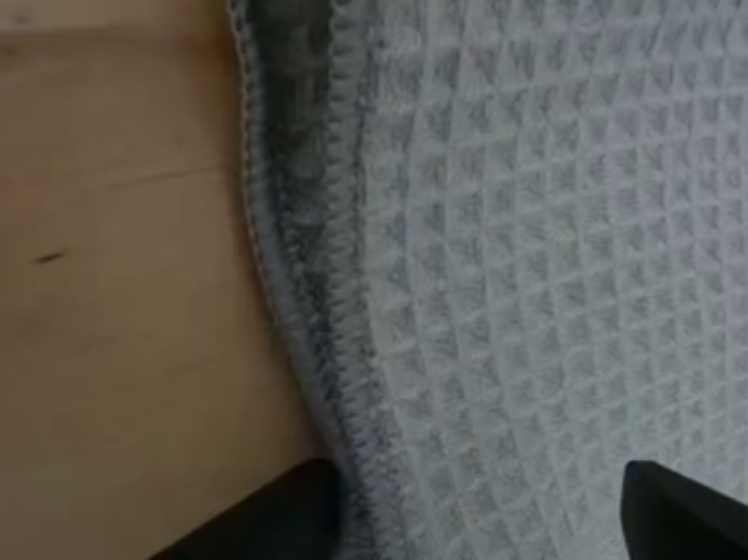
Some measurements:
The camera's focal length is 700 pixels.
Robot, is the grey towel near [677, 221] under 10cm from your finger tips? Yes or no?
yes
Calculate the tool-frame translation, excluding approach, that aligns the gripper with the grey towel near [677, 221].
3.6cm right and 3.9cm up
